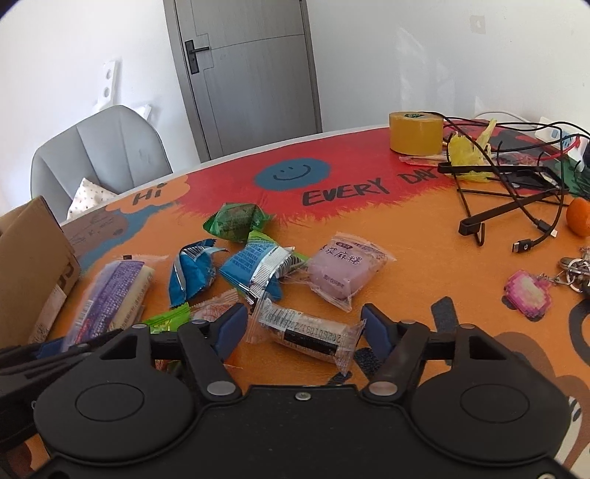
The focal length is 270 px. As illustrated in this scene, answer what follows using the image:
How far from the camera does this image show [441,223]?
8.81 inches

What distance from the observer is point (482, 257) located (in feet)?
0.606

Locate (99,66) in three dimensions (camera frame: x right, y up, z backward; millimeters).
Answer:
(-1266, 1097, -1080)

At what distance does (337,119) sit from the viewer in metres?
1.527

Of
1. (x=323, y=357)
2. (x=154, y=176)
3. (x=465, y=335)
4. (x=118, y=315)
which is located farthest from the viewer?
(x=154, y=176)

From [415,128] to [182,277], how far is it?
31.9cm

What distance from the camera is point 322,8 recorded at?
1107 millimetres

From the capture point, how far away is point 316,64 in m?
1.508

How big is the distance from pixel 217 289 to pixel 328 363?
3.79 inches

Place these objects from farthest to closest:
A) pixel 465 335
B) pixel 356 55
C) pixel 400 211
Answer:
pixel 356 55, pixel 400 211, pixel 465 335

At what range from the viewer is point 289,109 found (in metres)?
1.695

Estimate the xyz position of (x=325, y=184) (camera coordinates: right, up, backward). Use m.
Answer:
(0.024, 0.066, -0.303)

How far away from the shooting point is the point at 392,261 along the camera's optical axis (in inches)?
7.76

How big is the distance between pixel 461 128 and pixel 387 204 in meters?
0.322

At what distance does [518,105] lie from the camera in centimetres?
43.3

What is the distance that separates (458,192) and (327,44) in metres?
1.466

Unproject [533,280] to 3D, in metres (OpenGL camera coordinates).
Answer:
(0.174, -0.028, -0.153)

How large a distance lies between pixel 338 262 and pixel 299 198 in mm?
129

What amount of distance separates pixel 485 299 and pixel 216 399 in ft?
0.583

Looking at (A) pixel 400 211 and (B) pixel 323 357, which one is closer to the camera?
(B) pixel 323 357

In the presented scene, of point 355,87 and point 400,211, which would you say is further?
point 355,87

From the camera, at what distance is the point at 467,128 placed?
16.53 inches

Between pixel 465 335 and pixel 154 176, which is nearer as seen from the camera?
pixel 465 335
